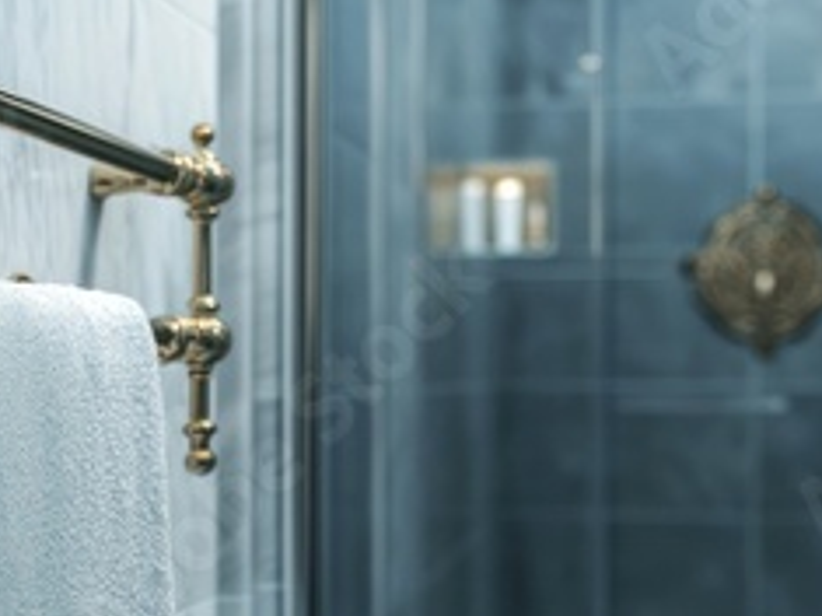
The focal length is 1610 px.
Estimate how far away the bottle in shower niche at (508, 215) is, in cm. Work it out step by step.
Opposite edges: (508, 176), (508, 254)
Real size ≈ 11.3 cm
Apparent size = 254 - 176 = 78 px
Depth = focal length · real size / apparent size = 1610 · 11.3 / 78 = 233.2 cm
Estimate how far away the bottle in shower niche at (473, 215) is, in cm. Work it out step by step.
Opposite edges: (472, 174), (473, 255)
Real size ≈ 11.4 cm
Apparent size = √((473 - 472)² + (255 - 174)²) = 81 px
Depth = focal length · real size / apparent size = 1610 · 11.4 / 81 = 226.6 cm
